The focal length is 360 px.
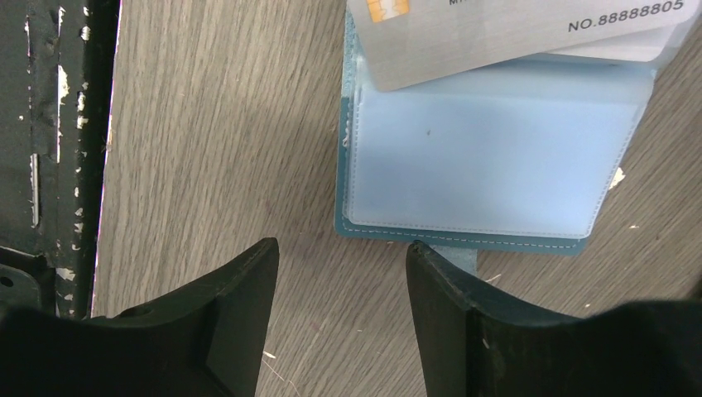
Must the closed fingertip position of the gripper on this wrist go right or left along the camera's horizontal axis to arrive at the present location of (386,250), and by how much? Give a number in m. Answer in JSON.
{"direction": "right", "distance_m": 0.021}

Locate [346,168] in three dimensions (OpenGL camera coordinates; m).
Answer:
(0.000, 0.013, -0.136)

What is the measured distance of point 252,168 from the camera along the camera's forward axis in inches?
5.67

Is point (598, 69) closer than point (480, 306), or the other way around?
point (480, 306)

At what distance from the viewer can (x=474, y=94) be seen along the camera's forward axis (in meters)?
0.116

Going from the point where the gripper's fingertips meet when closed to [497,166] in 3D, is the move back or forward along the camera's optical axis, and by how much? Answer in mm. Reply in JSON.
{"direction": "back", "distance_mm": 22}

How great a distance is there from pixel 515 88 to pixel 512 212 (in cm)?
4.6

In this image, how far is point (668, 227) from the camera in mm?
148

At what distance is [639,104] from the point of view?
11.6 centimetres

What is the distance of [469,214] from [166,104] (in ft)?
0.401

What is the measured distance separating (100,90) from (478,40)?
0.135 m

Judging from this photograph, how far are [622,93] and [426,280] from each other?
8.7cm

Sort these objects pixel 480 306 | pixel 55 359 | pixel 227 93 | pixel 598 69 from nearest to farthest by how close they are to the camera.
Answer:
pixel 55 359 < pixel 480 306 < pixel 598 69 < pixel 227 93

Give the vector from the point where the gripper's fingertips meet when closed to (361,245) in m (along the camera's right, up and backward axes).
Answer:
(0.010, -0.001, -0.010)

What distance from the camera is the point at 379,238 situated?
0.481ft

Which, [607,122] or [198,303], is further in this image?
[607,122]

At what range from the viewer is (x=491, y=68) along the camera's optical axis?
0.111 metres

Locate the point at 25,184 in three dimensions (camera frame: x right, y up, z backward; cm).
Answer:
(-13.8, 0.8, -15.2)

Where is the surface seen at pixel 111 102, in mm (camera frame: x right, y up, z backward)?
(-89, 38, -135)

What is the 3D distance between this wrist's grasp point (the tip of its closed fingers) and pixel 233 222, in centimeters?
4.8

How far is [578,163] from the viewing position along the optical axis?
0.125m

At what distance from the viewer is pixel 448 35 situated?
4.13 inches

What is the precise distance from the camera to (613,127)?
119mm

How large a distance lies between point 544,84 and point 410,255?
75 mm

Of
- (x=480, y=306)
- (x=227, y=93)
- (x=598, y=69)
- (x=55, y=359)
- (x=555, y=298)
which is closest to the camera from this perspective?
(x=55, y=359)

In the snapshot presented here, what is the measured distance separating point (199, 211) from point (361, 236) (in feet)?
0.232

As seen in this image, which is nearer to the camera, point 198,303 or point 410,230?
point 198,303
